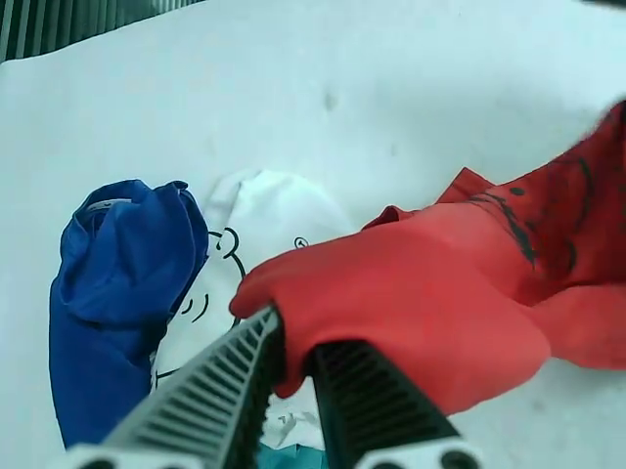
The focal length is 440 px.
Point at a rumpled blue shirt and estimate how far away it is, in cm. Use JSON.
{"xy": [118, 294], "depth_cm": 33.0}
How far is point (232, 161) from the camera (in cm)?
39.4
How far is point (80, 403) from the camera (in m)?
0.316
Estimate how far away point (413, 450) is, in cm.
7.6
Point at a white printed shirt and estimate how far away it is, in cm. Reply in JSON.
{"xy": [265, 216], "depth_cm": 32.0}
